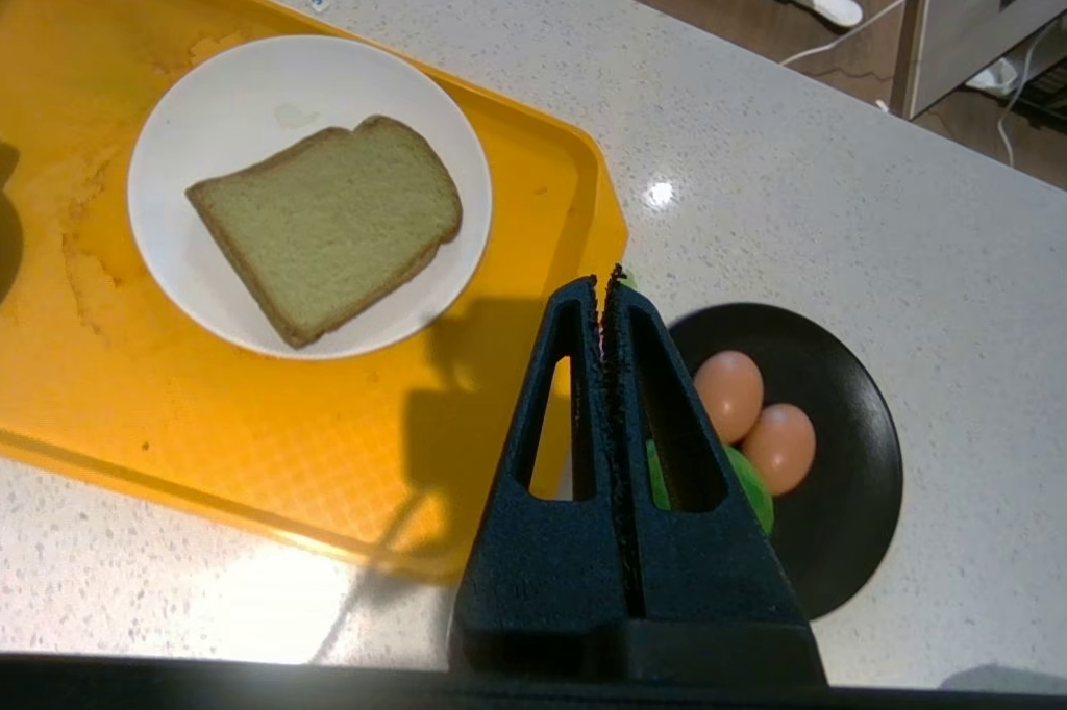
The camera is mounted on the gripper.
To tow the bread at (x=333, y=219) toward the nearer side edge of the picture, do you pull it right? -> no
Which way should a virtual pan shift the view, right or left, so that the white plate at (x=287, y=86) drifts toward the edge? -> right
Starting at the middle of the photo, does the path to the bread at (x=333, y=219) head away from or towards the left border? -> towards
